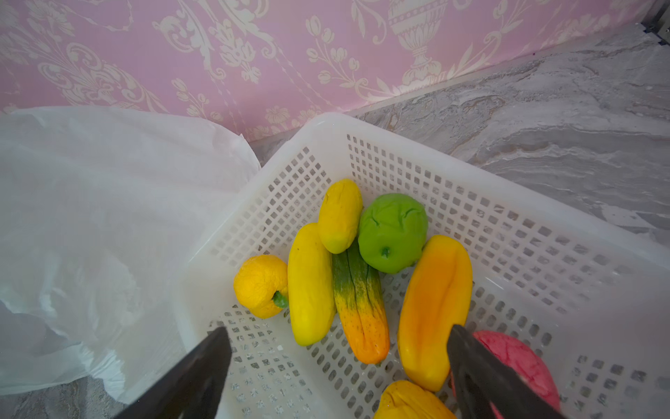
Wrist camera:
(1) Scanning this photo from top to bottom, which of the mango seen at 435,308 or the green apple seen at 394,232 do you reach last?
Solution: the mango
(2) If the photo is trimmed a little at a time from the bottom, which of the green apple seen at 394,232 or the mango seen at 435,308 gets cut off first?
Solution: the mango
